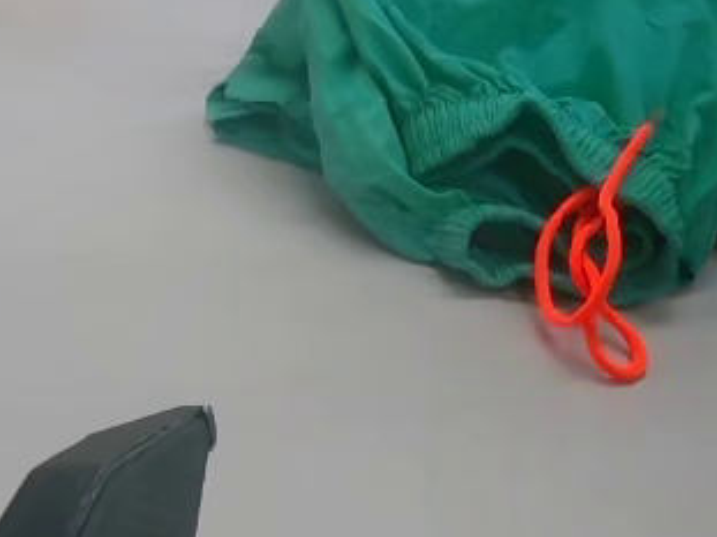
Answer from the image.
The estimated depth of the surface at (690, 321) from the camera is 359mm.
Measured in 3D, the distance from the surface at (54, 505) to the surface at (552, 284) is 299mm.
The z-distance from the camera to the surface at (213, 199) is 402mm.
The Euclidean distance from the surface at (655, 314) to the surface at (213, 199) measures 193mm.
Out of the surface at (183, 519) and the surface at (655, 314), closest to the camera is the surface at (183, 519).
